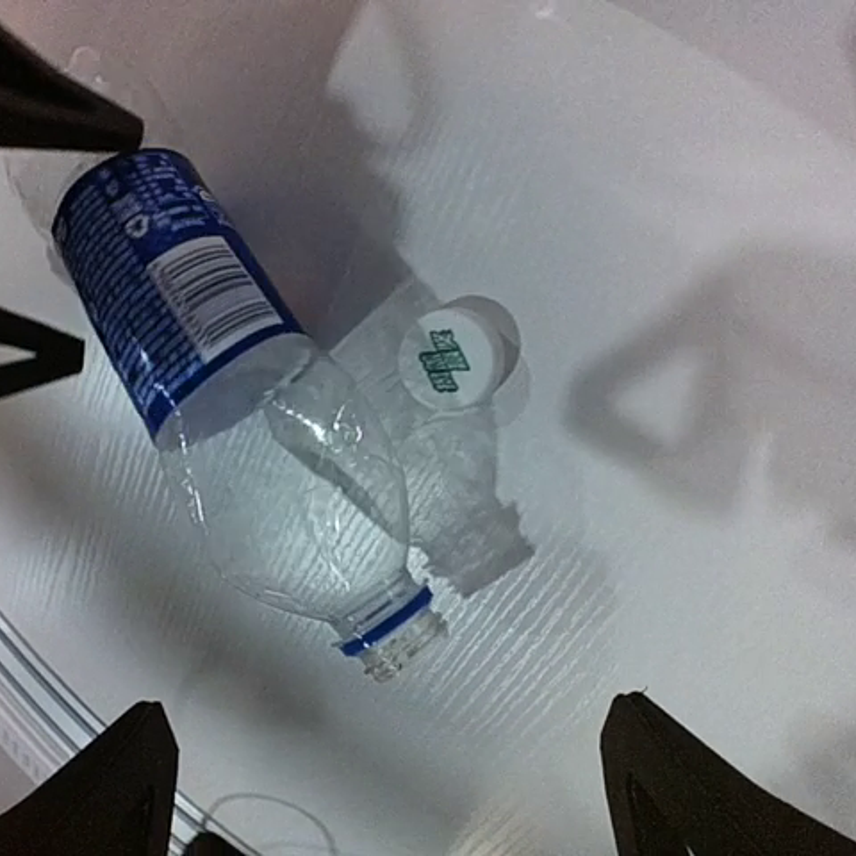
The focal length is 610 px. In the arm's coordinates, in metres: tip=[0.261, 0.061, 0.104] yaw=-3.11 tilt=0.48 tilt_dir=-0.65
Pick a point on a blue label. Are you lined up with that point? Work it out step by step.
Blue label: pixel (177, 295)
Where the gripper would land: (503, 553)
Offset right in the image: about -0.072 m
Offset up in the image: about 0.078 m
Image right, in the arm's axes = (cos(yaw), sin(yaw)) = (cos(-3.11), sin(-3.11)) = (-1.000, -0.032)
Image up, in the arm's axes = (-sin(yaw), cos(yaw)) = (0.032, -1.000)
Move = offset right * image right + offset up * image up = -0.072 * (-1.000, -0.032) + 0.078 * (0.032, -1.000) = (0.074, -0.076) m
Goal = tip + move = (0.261, 0.061) + (0.074, -0.076) = (0.335, -0.015) m
Length of the move = sqrt(0.074^2 + (-0.076)^2) = 0.106 m
Lined up (within 0.02 m)? 0.106 >= 0.02, so no
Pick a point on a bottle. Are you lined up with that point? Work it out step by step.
Bottle: pixel (273, 446)
Where the gripper would land: (503, 553)
Offset right in the image: about -0.046 m
Offset up in the image: about 0.040 m
Image right, in the arm's axes = (cos(yaw), sin(yaw)) = (cos(-3.11), sin(-3.11)) = (-1.000, -0.032)
Image up, in the arm's axes = (-sin(yaw), cos(yaw)) = (0.032, -1.000)
Move = offset right * image right + offset up * image up = -0.046 * (-1.000, -0.032) + 0.040 * (0.032, -1.000) = (0.047, -0.039) m
Goal = tip + move = (0.261, 0.061) + (0.047, -0.039) = (0.308, 0.022) m
Length of the move = sqrt(0.047^2 + (-0.039)^2) = 0.061 m
Lined up (within 0.02 m)? 0.061 >= 0.02, so no
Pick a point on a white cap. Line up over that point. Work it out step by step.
White cap: pixel (452, 357)
Where the gripper would land: (503, 553)
Offset right in the image: about -0.016 m
Offset up in the image: about 0.060 m
Image right, in the arm's axes = (cos(yaw), sin(yaw)) = (cos(-3.11), sin(-3.11)) = (-1.000, -0.032)
Image up, in the arm's axes = (-sin(yaw), cos(yaw)) = (0.032, -1.000)
Move = offset right * image right + offset up * image up = -0.016 * (-1.000, -0.032) + 0.060 * (0.032, -1.000) = (0.018, -0.059) m
Goal = tip + move = (0.261, 0.061) + (0.018, -0.059) = (0.279, 0.002) m
Length of the move = sqrt(0.018^2 + (-0.059)^2) = 0.062 m
Lined up already (within 0.02 m)? 0.062 >= 0.02, so no
